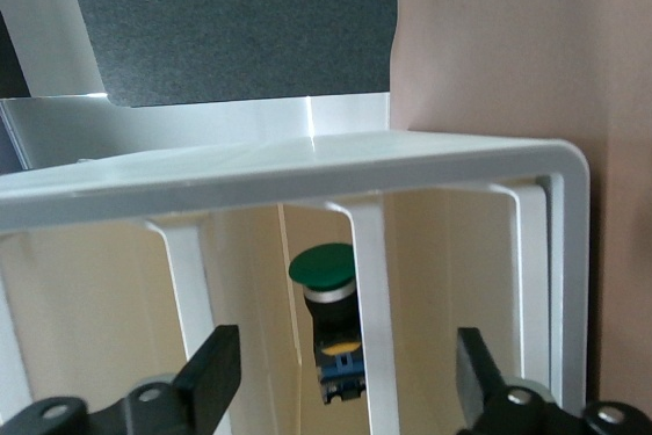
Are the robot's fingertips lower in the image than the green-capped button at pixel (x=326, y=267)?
Yes.
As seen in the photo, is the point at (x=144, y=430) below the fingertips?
Yes.
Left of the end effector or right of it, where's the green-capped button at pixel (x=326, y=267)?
Easy: left.
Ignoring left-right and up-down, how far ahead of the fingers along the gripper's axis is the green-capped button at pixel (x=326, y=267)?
Roughly 0.063 m.
